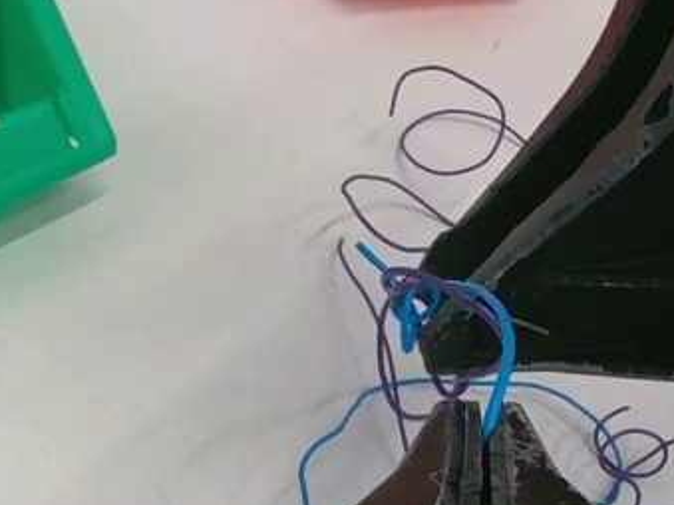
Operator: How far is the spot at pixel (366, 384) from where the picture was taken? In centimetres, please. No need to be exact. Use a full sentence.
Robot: The distance from the camera to the spot at pixel (366, 384) is 34 cm.
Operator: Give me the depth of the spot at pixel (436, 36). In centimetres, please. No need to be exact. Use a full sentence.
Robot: The camera is separated from the spot at pixel (436, 36) by 49 cm.
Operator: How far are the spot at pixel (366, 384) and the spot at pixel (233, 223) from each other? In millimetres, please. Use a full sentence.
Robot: The spot at pixel (366, 384) and the spot at pixel (233, 223) sit about 92 mm from each other.
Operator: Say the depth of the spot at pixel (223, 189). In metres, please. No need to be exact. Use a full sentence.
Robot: The camera is separated from the spot at pixel (223, 189) by 0.39 m.
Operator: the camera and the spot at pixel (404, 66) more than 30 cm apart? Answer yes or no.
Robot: yes
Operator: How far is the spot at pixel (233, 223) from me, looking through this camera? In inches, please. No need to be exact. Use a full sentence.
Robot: The distance between the lens and the spot at pixel (233, 223) is 15 in.
